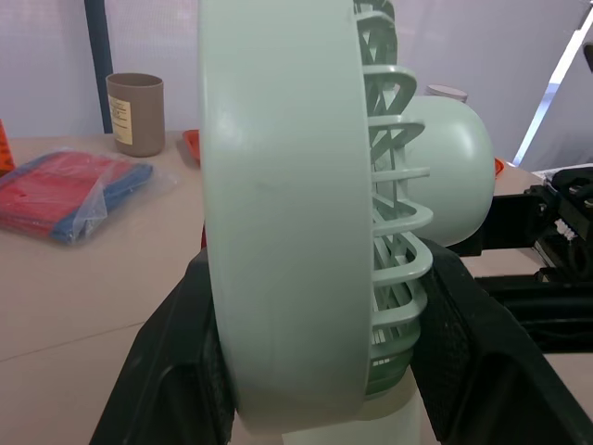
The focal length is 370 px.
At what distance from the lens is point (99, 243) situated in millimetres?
347

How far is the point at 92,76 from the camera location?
602 mm

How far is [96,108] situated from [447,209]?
27.04 inches

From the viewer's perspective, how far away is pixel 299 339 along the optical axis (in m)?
0.058

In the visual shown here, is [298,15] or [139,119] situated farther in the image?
[139,119]

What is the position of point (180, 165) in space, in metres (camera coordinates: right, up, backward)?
(-0.163, 0.078, -0.501)

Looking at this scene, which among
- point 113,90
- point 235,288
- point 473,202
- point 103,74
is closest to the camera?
point 235,288

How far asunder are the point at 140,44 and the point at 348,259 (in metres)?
0.691

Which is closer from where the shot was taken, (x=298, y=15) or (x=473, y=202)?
(x=298, y=15)

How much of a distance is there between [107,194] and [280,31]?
1.204 ft

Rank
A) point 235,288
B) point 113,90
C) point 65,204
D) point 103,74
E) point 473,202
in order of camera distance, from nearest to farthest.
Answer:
1. point 235,288
2. point 473,202
3. point 65,204
4. point 113,90
5. point 103,74

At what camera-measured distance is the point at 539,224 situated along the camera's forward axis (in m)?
0.132

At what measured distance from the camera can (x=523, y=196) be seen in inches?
5.16

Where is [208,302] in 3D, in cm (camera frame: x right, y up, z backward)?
(-1.6, -1.4, -6.5)

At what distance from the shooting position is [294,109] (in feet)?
0.190

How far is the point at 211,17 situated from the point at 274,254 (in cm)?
4.2

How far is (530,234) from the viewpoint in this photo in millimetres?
135

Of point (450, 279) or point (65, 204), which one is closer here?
point (450, 279)

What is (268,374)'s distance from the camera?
0.199ft

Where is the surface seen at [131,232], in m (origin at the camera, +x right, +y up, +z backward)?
(-0.170, -0.011, -0.369)

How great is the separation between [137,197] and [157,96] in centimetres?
14.1

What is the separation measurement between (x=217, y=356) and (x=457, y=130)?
88mm

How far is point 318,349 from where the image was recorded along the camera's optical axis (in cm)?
5.9
